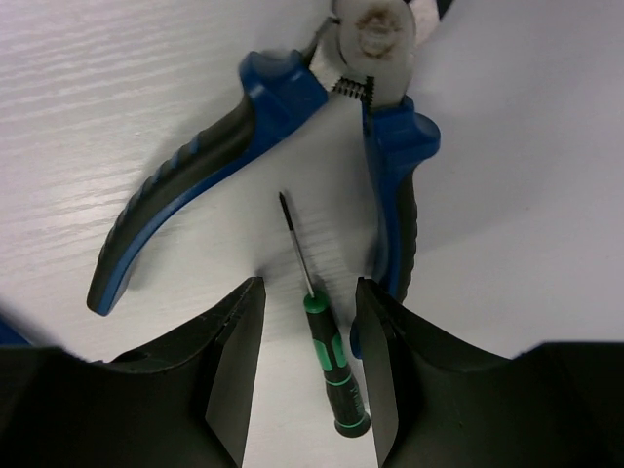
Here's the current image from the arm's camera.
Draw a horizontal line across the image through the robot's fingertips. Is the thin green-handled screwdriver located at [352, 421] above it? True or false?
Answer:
false
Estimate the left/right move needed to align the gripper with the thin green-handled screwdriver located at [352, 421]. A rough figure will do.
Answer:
1 in to the right
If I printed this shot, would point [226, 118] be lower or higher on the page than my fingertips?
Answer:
higher
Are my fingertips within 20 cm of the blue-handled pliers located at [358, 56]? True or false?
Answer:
true
